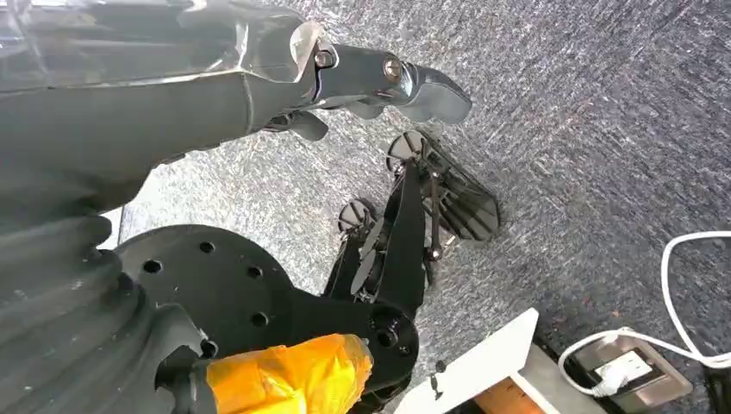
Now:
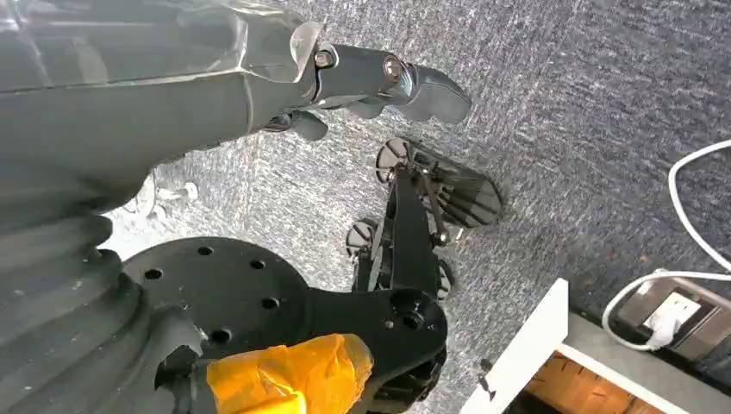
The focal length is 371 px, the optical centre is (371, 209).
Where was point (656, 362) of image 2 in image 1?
[595, 407]
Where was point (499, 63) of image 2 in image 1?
[539, 88]
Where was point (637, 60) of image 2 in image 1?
[676, 128]
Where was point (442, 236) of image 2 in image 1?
[435, 253]
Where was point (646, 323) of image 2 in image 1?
[597, 370]
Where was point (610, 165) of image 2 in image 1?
[614, 220]
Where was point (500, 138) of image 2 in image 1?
[517, 162]
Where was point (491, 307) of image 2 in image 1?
[461, 315]
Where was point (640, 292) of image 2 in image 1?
[601, 343]
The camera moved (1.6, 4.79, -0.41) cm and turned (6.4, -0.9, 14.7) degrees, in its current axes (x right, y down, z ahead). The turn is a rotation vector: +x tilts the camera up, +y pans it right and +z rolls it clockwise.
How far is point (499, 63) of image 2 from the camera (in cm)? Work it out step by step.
In image 1: (539, 88)
Lens distortion: small
With the camera's turn undone = (539, 88) rotated by (-6.4, 0.9, -14.7) degrees = (510, 94)
Parallax in y = 94 − 63 = 31 px
Pixels from centre = 94 − 209 = -115 px
Depth = (focal length × move down − pixels from centre × move ahead) ÷ parallax = (371 × 4.79 − (-115) × (-0.41)) ÷ 31 = (1777.09 − 47.15) ÷ 31 = 1729.94 ÷ 31 = 55.8 cm
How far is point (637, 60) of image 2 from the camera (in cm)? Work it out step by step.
In image 1: (676, 128)
Lens distortion: small
With the camera's turn undone = (676, 128) rotated by (-6.4, 0.9, -14.7) degrees = (652, 96)
Parallax in y = 96 − 60 = 36 px
Pixels from centre = 96 − 209 = -113 px
Depth = (focal length × move down − pixels from centre × move ahead) ÷ parallax = (371 × 4.79 − (-113) × (-0.41)) ÷ 36 = (1777.09 − 46.33) ÷ 36 = 1730.76 ÷ 36 = 48.1 cm
